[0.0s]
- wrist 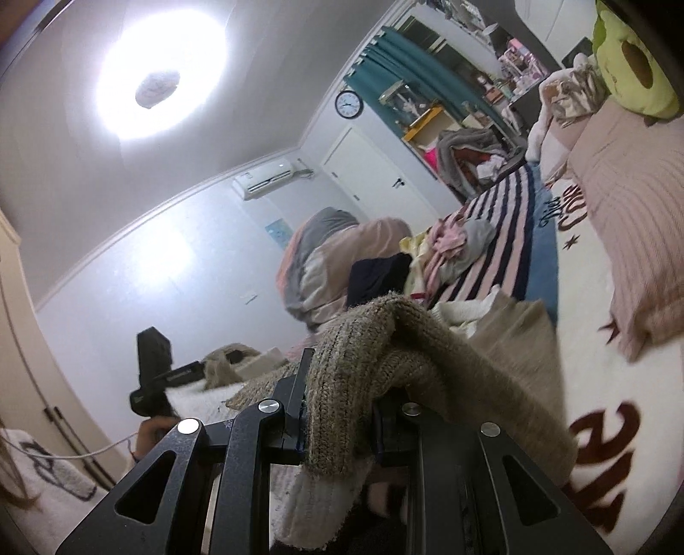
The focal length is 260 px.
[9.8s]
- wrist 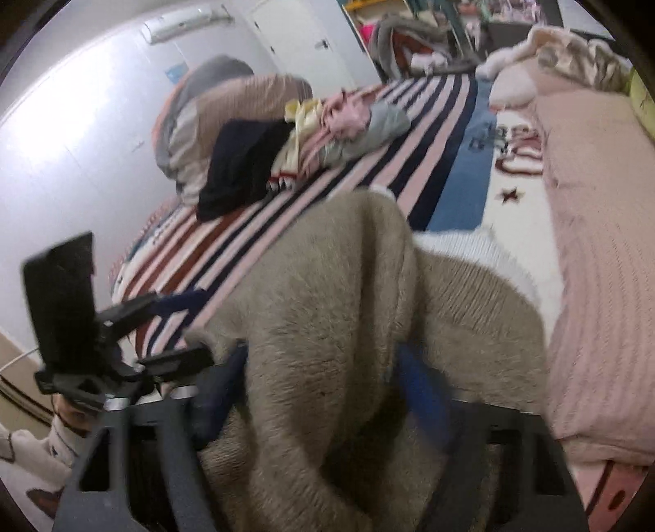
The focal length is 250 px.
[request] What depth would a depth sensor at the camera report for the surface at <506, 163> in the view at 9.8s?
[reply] Roughly 1 foot.
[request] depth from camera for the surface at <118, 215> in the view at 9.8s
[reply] Roughly 5 feet.
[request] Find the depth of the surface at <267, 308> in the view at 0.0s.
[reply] Roughly 9 feet.
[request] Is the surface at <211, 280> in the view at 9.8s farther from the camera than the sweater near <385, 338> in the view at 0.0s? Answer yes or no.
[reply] Yes.
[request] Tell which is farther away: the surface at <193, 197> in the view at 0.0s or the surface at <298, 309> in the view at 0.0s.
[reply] The surface at <193, 197> in the view at 0.0s.
